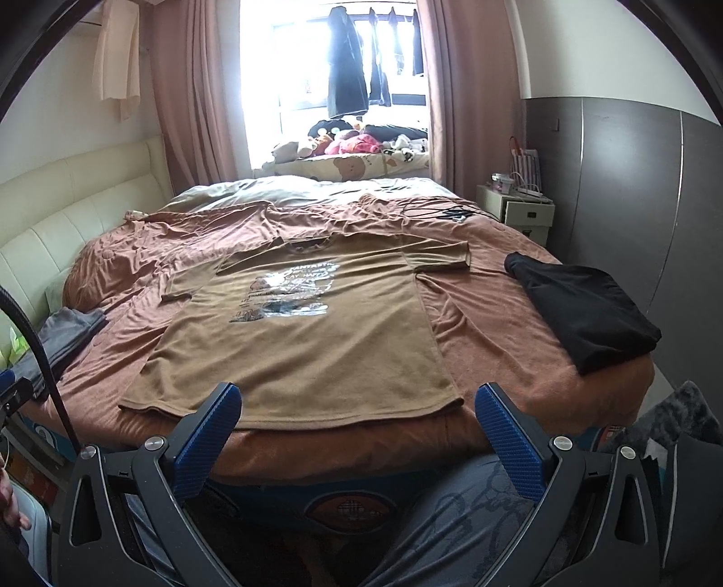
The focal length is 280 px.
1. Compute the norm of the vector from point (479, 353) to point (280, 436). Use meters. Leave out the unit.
0.298
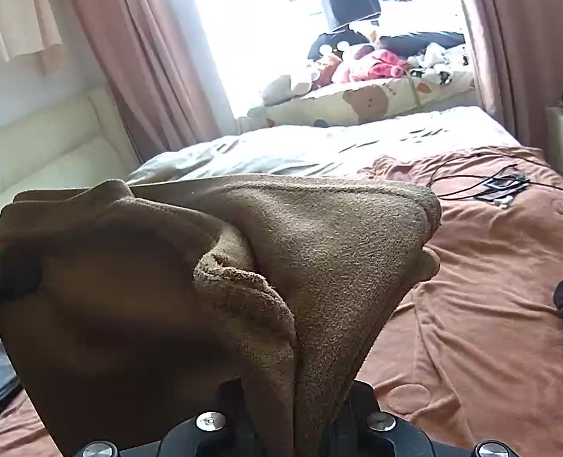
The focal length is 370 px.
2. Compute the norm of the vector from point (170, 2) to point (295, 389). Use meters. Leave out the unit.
2.166
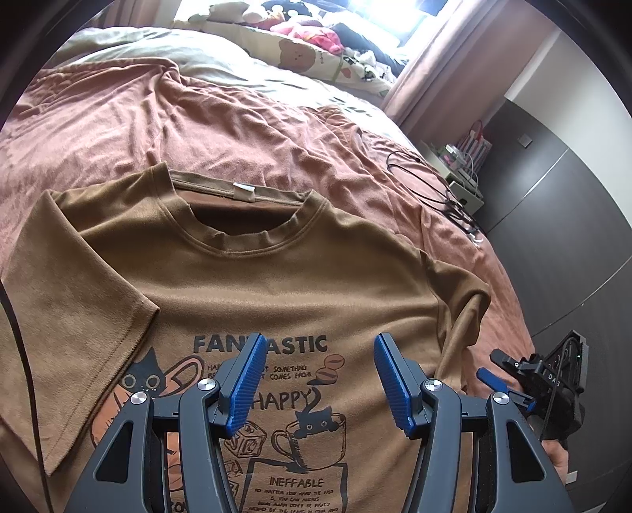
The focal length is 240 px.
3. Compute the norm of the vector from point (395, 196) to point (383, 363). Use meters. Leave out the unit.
0.336
